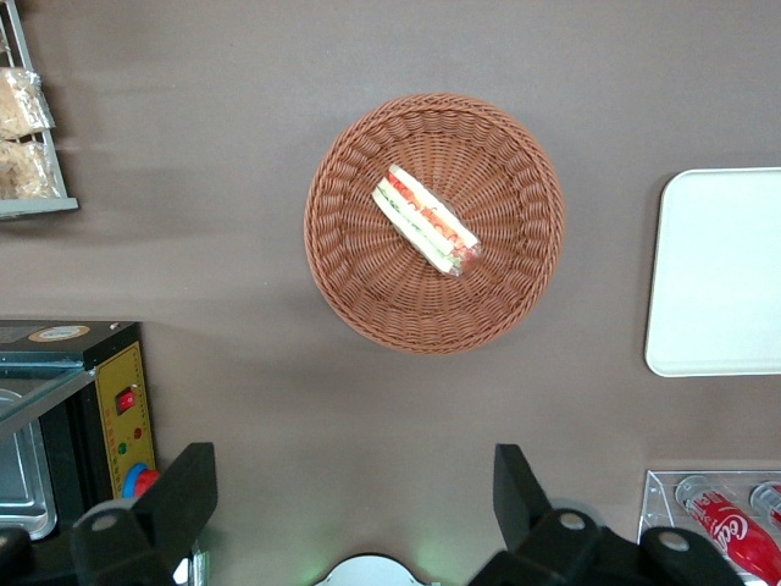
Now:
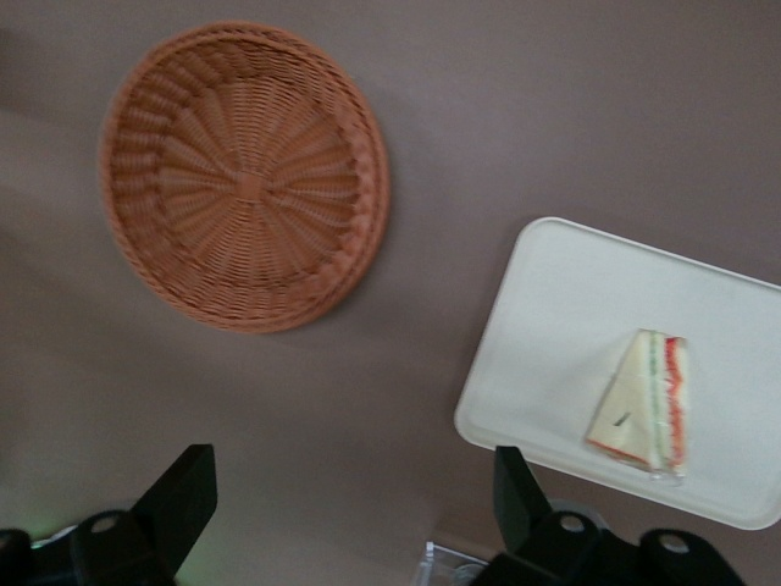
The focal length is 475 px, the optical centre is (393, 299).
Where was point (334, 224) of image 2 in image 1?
[509, 236]
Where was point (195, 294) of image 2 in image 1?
[410, 333]
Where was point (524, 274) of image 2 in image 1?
[672, 225]
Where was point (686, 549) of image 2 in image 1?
on the gripper
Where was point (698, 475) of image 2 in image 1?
out of view
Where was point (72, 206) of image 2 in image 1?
[270, 296]
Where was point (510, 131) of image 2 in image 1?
[631, 112]
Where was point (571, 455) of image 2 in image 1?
[748, 360]
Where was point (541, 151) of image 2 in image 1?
[661, 121]
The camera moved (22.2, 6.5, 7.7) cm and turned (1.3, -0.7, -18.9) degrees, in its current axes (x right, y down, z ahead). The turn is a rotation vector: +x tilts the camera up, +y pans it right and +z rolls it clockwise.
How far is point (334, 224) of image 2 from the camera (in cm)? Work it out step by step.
Same point in image 1: (509, 236)
Lens distortion: small
Without the rotation = (509, 236) rotated by (-1.3, 0.7, 18.9) degrees = (527, 288)
Parallax in x = 527 - 334 = 193 px
Pixels from centre = 527 - 393 = 134 px
Depth = (focal length * move right - pixels from centre * move ahead) / parallax = (475 * 22.2 - 134 * 7.7) / 193 = (10545 - 1031.8) / 193 = 9513.2 / 193 = 49.3 cm
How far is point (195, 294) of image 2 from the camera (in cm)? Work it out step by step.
Same point in image 1: (410, 333)
Lens distortion: small
Without the rotation = (410, 333) rotated by (-1.3, 0.7, 18.9) degrees = (402, 348)
Parallax in x = 402 - 195 = 207 px
Pixels from centre = 402 - 393 = 9 px
Depth = (focal length * move right - pixels from centre * move ahead) / parallax = (475 * 22.2 - 9 * 7.7) / 207 = (10545 - 69.3) / 207 = 10475.7 / 207 = 50.6 cm
